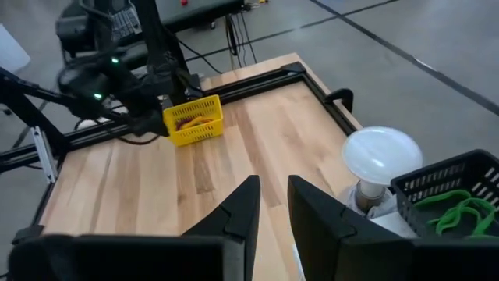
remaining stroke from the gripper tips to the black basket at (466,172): 16.1cm
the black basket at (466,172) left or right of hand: Right
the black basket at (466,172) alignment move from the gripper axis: Right: 23.8cm, down: 7.7cm
